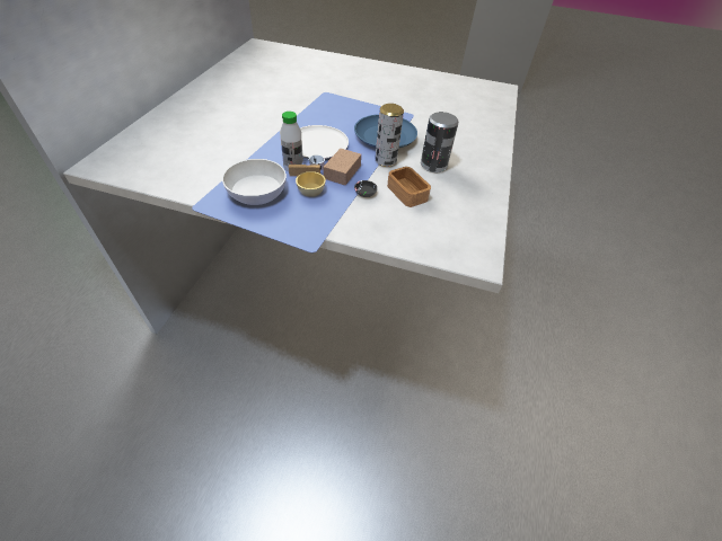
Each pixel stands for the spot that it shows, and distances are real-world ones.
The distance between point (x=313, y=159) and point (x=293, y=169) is 2.6 inches.
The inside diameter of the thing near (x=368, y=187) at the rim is 1.8 inches.
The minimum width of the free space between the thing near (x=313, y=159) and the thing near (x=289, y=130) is 0.5 inches.
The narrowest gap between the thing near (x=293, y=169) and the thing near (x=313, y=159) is 0.4 inches.
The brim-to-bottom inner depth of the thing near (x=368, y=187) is 0.4 inches.
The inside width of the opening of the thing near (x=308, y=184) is 2.3 inches.
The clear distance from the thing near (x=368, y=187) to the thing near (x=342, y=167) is 0.9 inches.
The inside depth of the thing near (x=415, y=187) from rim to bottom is 1.1 inches.
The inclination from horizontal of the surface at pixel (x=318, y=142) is 0°.
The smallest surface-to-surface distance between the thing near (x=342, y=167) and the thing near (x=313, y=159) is 0.6 inches.
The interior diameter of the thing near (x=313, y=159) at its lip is 1.3 inches.
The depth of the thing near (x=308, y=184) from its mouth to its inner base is 0.9 inches.
